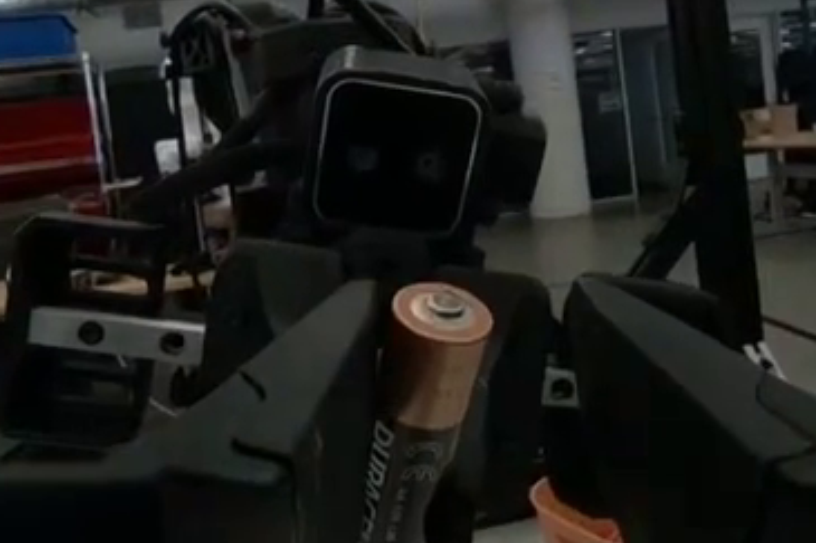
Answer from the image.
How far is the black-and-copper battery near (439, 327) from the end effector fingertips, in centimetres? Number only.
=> 1.3
